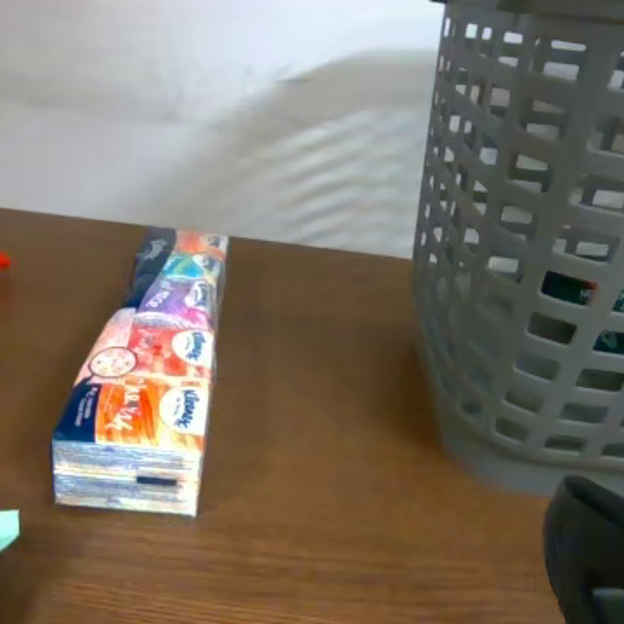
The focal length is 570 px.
Planning a pinch grasp on the tissue pack: how wide is it (cm)?
The tissue pack: about 7.2 cm.
I'm wondering how far the tissue pack @ (155, 390) is from the container @ (621, 295). Measure in cm.
That's roughly 23.1 cm.
